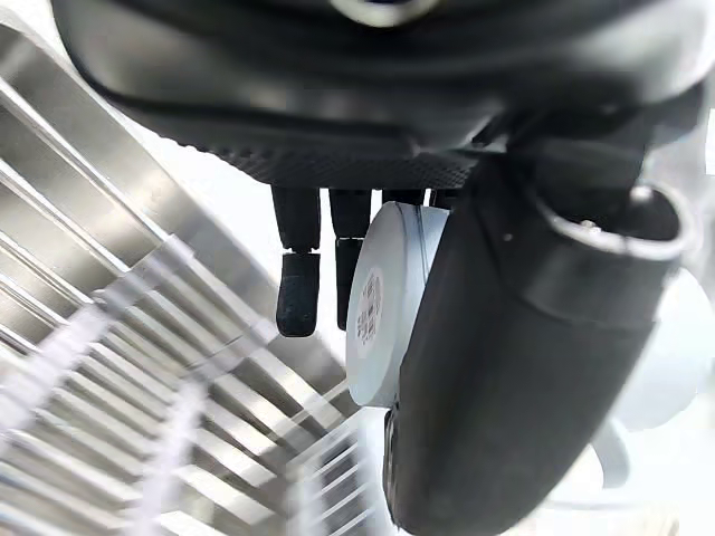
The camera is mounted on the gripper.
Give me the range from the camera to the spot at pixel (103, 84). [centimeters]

4.6 cm

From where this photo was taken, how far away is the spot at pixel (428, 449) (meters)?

0.060 m

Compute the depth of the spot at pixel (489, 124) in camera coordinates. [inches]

1.8 in

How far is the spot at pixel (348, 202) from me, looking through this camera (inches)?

5.5 in

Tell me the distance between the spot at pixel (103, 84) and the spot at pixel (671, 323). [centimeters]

13.8 cm

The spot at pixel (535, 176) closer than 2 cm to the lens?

No

